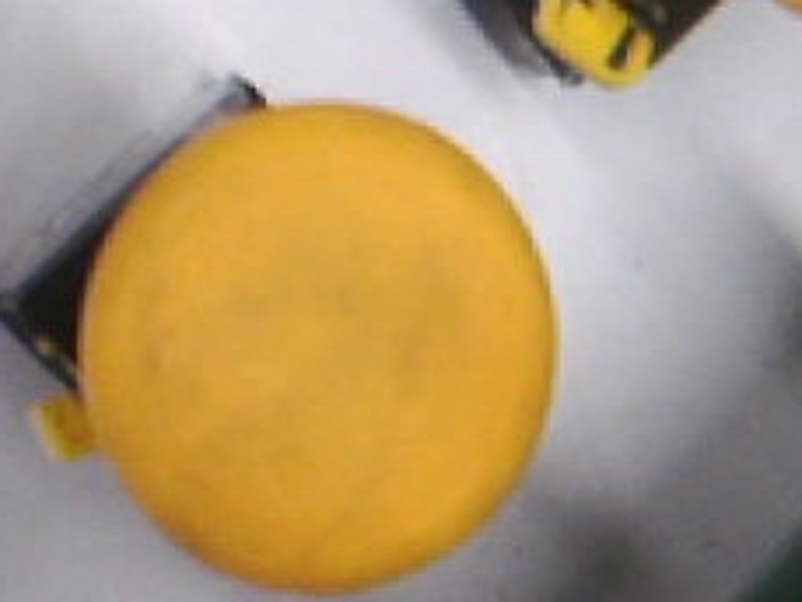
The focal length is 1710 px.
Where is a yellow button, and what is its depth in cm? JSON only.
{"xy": [316, 327], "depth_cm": 13.3}
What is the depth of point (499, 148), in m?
0.211
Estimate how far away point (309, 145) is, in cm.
13.2
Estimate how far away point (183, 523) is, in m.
0.133
